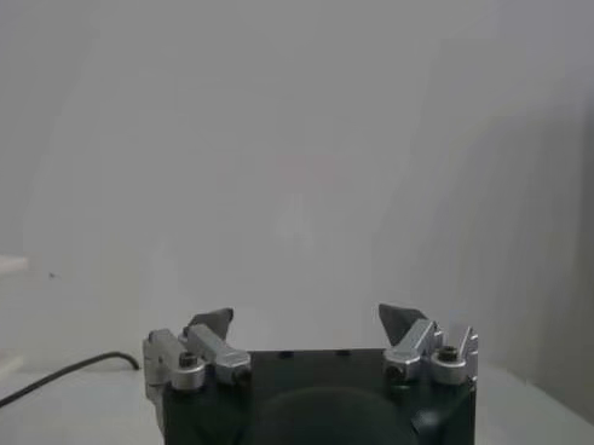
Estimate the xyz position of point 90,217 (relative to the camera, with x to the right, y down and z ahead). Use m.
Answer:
(-0.279, -0.007, 0.535)

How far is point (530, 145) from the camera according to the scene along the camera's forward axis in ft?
1.954

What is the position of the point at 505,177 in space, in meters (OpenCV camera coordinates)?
(0.310, -0.067, 0.592)

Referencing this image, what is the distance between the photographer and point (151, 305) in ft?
1.775

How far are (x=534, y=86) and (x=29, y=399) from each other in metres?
0.785

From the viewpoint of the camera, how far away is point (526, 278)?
596 millimetres

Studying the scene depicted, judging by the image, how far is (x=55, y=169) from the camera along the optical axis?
0.532m

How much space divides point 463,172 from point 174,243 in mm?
426

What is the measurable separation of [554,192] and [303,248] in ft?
1.286

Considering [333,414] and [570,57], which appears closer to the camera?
[333,414]

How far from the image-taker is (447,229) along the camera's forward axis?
58.2 cm

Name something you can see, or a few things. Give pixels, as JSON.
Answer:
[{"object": "cable", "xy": [40, 379]}]

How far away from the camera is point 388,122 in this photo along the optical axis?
0.572 meters

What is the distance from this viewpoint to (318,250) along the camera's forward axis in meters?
0.561

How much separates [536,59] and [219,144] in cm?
48.7

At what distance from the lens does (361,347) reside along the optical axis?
22.42 inches

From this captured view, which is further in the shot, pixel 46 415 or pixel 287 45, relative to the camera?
pixel 287 45

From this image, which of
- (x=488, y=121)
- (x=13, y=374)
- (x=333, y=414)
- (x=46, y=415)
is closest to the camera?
(x=333, y=414)
